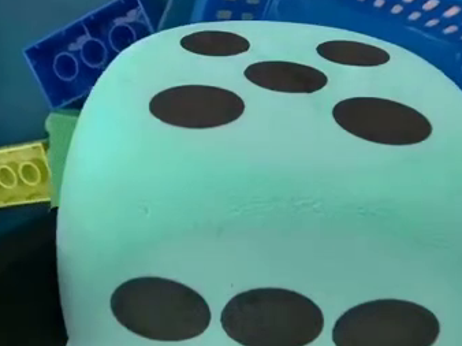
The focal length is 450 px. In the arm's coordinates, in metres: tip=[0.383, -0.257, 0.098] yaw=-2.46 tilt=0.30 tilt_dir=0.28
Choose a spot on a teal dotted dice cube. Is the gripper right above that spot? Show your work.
Teal dotted dice cube: pixel (280, 197)
Going straight down, the gripper lands at: (269, 212)
Offset right in the picture ~ 0.009 m
Offset up in the picture ~ 0.019 m
Picture right, in the arm's axes = (cos(yaw), sin(yaw)) = (cos(-2.46), sin(-2.46)) = (-0.777, -0.630)
Picture up, in the arm's axes = (-sin(yaw), cos(yaw)) = (0.630, -0.777)
Move = offset right * picture right + offset up * picture up = 0.009 * (-0.777, -0.630) + 0.019 * (0.630, -0.777) = (0.005, -0.020) m
Target = tip + move = (0.383, -0.257) + (0.005, -0.020) = (0.388, -0.277) m
Distance to move = sqrt(0.005**2 + (-0.020)**2) = 0.021 m
Lined up (within 0.02 m)? 0.021 >= 0.02, so no
